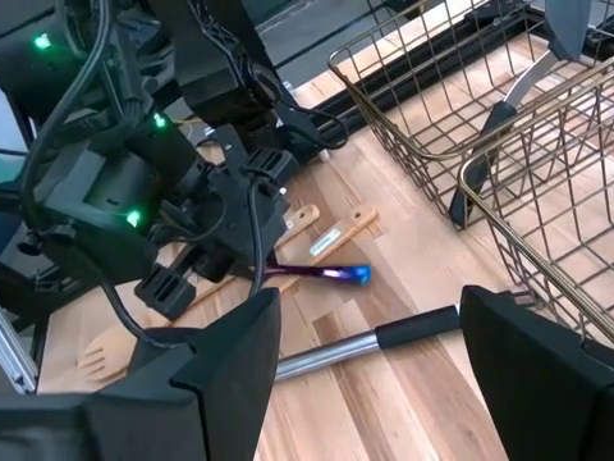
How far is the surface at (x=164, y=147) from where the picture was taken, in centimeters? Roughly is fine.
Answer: Close to 30 centimeters.
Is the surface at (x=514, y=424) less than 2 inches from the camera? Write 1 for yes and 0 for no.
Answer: 0
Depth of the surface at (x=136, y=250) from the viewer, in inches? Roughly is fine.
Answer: Depth: 10 inches.
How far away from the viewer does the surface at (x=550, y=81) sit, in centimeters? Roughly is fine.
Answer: Depth: 44 centimeters.
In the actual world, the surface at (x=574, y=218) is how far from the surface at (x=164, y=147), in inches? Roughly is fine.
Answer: approx 13 inches
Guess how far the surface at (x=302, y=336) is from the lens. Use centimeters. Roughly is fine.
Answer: Roughly 37 centimeters.
